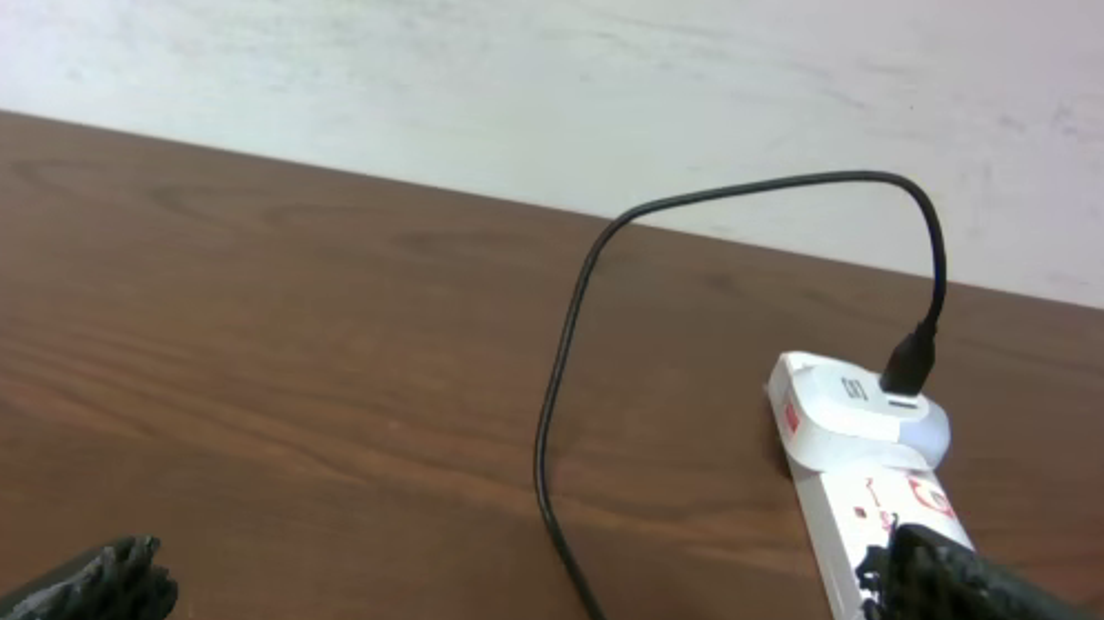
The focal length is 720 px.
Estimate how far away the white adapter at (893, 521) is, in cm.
31.4
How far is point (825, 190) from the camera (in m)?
0.58
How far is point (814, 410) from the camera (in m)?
0.32
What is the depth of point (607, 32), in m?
0.54
